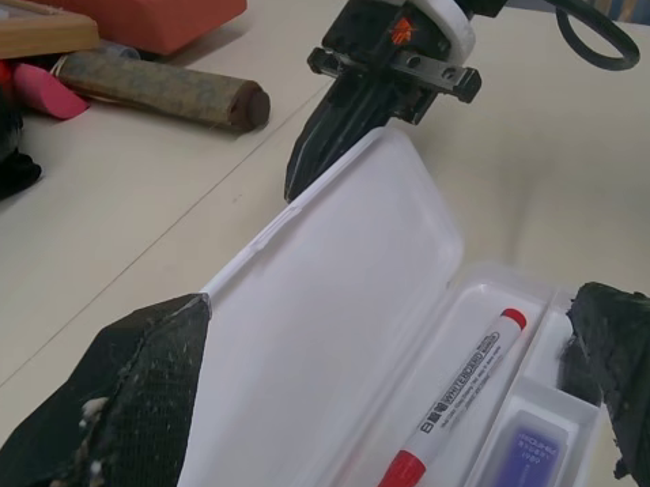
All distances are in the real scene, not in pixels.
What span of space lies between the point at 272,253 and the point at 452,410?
105 millimetres

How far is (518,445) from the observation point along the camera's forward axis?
219 millimetres

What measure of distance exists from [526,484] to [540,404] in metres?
0.039

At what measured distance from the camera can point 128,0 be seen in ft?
1.570

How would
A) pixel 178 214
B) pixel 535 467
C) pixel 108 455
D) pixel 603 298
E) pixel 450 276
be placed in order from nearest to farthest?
1. pixel 108 455
2. pixel 603 298
3. pixel 535 467
4. pixel 450 276
5. pixel 178 214

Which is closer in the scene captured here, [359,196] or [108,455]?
[108,455]

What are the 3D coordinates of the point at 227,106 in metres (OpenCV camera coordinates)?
(-0.072, -0.102, 0.408)

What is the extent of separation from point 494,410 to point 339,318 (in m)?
0.080

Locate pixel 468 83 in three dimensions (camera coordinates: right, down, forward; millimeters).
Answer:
(60, -66, 223)

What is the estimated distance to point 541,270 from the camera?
29.6 centimetres

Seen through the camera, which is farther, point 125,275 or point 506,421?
point 125,275

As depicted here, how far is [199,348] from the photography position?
94mm

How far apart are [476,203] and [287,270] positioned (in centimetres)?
16.9

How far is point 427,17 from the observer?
23.8 centimetres

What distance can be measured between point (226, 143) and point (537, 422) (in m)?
0.294

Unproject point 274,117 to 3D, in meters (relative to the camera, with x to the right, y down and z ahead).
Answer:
(-0.041, -0.101, 0.437)

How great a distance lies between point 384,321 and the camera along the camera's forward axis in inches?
9.81

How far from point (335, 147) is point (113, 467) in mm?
207

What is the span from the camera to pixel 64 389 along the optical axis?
66 mm

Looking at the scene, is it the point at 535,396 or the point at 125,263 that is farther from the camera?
the point at 125,263

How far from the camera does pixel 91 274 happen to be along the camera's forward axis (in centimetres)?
31.8

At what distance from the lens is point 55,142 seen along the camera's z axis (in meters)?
0.429

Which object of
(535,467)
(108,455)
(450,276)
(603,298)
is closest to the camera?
(108,455)
